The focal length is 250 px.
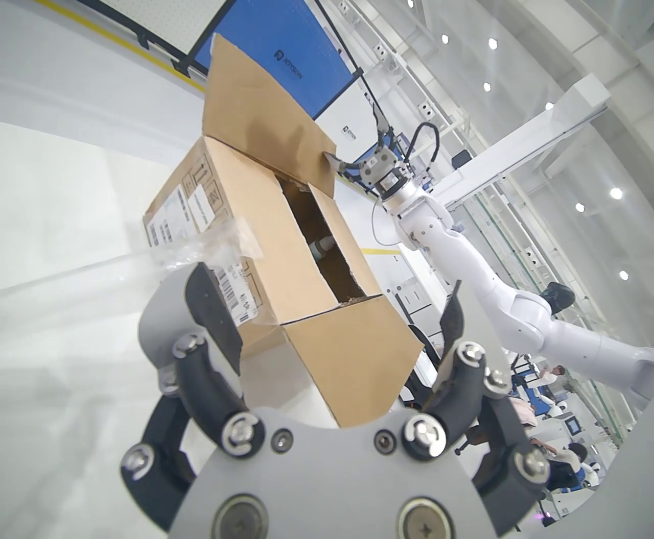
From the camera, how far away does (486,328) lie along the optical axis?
9.3 centimetres

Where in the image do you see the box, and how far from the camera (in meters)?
[265,240], 0.258 meters

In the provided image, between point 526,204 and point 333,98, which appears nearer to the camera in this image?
point 333,98

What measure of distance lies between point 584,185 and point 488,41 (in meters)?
3.80

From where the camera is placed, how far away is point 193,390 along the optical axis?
0.07 metres

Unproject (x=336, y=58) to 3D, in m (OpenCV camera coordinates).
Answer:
(0.026, -2.106, 2.349)

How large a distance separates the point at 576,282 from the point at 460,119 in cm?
476.7

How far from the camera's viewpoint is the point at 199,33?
1653 mm

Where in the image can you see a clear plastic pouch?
(214, 244)

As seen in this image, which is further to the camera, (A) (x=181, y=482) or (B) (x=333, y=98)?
(B) (x=333, y=98)

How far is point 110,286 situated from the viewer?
10.38 inches

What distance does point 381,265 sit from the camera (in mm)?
3577

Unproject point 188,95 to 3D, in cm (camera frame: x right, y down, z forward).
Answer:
(-107.8, -129.2, 173.1)

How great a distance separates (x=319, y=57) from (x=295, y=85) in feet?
1.11

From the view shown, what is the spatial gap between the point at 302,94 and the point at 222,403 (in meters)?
3.14

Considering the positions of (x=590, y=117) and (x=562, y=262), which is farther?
(x=562, y=262)

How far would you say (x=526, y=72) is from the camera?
177.59 inches

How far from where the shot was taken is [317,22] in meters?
1.96

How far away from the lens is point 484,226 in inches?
250.63
